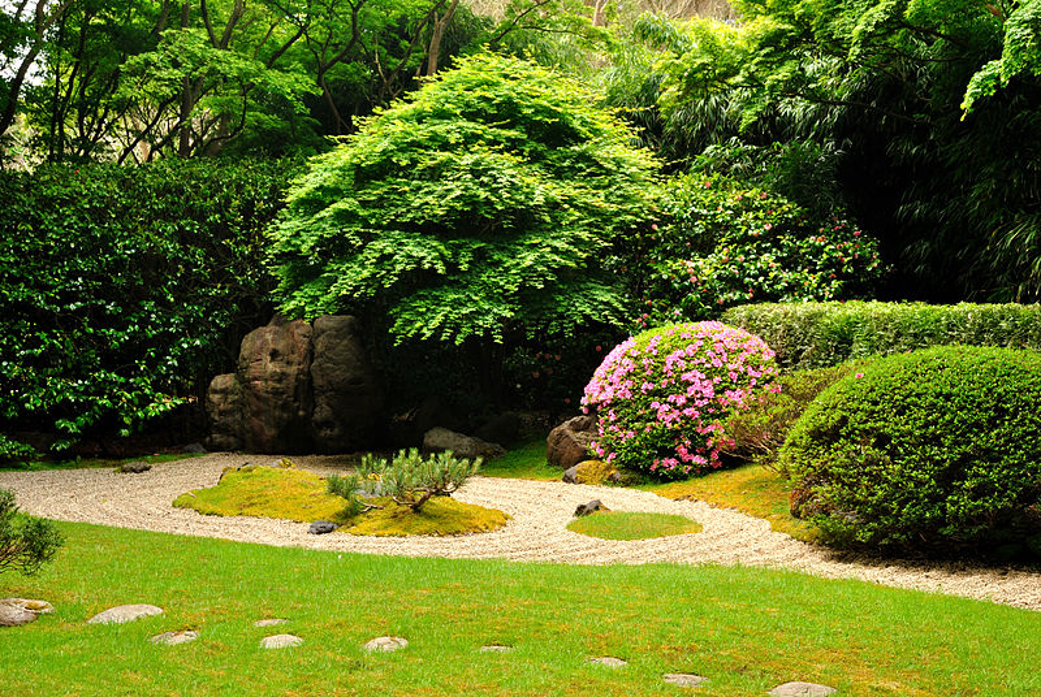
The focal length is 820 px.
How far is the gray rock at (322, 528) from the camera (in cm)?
737.9
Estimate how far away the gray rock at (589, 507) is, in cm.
798.8
